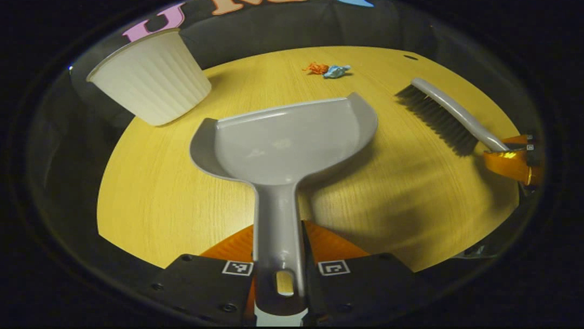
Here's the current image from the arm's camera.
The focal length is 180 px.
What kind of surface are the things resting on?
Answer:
They are on a light yellowish wooden table.
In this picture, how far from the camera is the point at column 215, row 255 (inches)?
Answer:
Around 3.2 inches.
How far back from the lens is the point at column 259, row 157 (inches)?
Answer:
Looks like 7.7 inches.
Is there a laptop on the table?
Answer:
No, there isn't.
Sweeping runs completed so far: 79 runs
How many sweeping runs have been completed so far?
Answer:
79 runs
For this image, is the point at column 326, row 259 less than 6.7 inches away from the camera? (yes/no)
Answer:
yes
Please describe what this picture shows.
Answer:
A gripper holds a grey dustpan over a wooden table, with a whitish ribbed bin on the left, a brush held by another gripper on the right, and small orange and blue crumpled pieces at the back.
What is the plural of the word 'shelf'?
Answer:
Shelves
